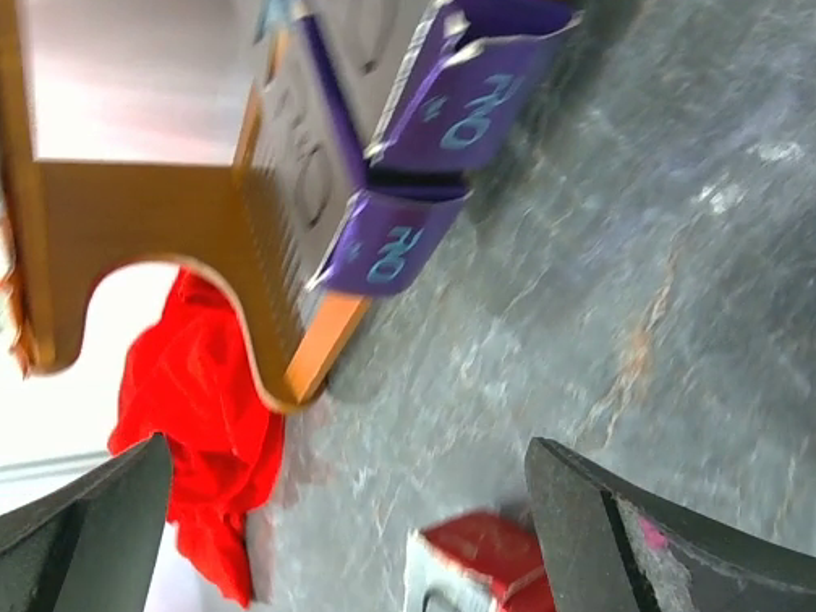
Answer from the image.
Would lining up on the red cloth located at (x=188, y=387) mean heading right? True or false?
false
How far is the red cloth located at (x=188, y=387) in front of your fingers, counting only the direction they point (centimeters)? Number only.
24.8
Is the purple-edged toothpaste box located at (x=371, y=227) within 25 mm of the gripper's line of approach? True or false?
true
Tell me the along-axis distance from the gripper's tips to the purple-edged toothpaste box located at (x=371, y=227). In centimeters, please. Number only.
7.5
